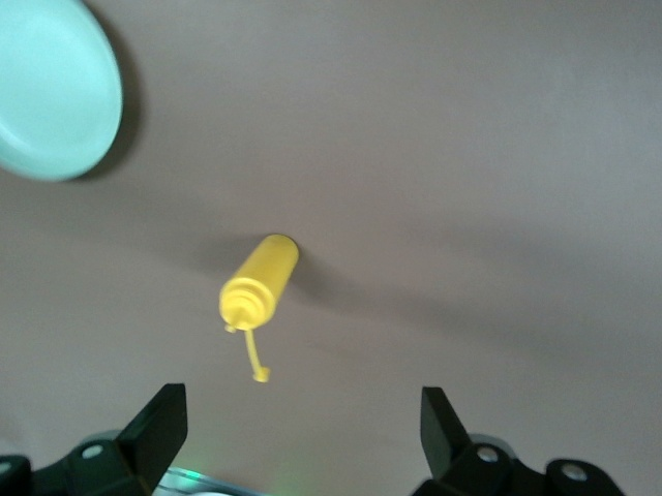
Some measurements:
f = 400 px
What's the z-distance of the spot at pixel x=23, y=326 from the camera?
54.5 centimeters

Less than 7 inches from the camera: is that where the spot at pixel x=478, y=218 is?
no

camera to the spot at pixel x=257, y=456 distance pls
58.7 centimeters

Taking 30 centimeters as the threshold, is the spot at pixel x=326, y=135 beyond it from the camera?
yes

